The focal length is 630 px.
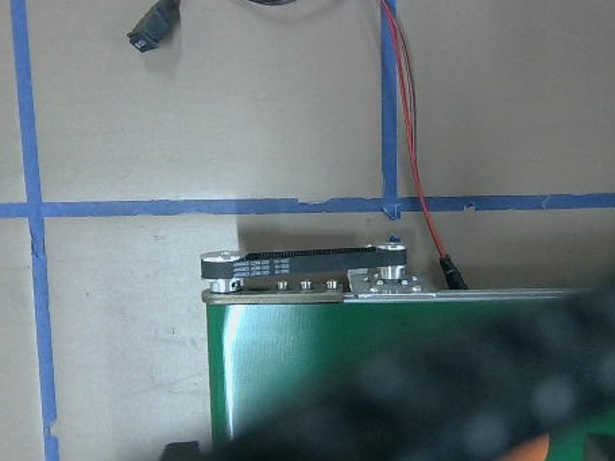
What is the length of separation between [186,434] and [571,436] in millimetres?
254

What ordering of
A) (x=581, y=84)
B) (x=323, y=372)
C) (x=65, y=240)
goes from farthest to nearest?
(x=65, y=240) > (x=581, y=84) > (x=323, y=372)

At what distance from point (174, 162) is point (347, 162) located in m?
0.115

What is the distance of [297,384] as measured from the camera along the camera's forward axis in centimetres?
36.1

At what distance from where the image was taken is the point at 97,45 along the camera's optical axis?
1.357 feet

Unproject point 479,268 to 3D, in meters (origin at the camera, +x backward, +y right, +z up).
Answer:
(-0.421, 0.117, -0.026)

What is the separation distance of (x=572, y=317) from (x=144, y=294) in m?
0.294

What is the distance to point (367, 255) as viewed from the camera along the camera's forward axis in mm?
378

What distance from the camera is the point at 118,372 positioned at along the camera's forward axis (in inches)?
17.34

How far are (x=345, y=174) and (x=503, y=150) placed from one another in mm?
107

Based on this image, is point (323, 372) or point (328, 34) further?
point (328, 34)

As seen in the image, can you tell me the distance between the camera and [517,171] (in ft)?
1.355

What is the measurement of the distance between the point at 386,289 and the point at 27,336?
0.252 m

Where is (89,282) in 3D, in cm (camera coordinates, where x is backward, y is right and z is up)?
(-43.3, -14.8, -3.5)

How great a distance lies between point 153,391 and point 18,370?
0.094 m

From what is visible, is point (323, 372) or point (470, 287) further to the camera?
point (470, 287)

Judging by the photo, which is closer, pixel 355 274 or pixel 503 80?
pixel 355 274

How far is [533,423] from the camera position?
0.183 meters

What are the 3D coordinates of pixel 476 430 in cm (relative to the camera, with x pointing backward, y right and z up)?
(-16.8, 4.6, -5.5)

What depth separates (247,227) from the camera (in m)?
0.424

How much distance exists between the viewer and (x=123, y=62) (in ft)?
1.359

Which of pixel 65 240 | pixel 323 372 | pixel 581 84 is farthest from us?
pixel 65 240

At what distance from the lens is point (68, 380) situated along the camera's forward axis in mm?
443
